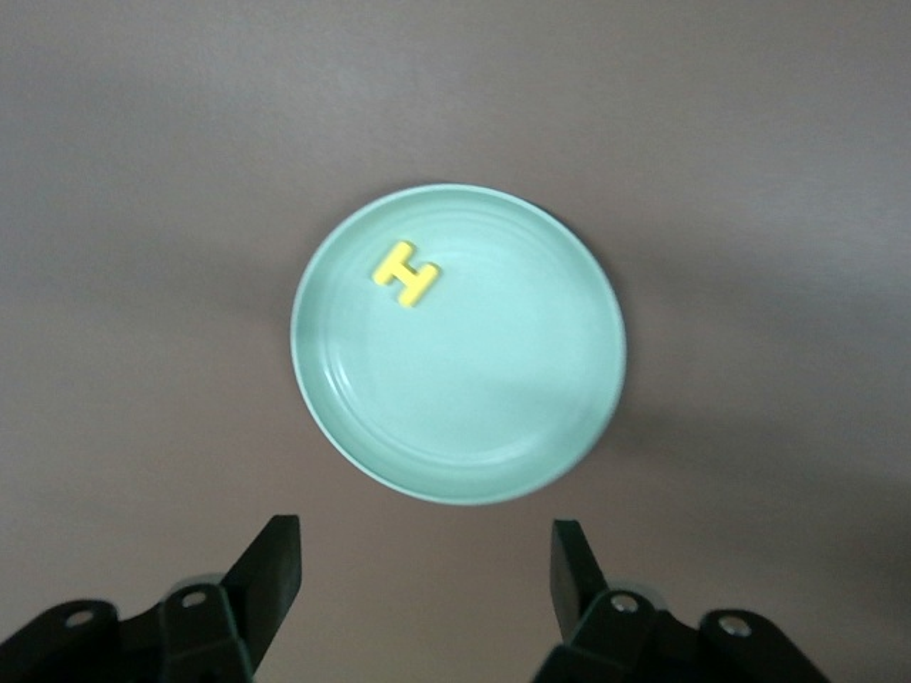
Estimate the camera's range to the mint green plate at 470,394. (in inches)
14.1 in, roughly.
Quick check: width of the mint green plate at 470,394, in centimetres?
Looks like 19.9 cm.
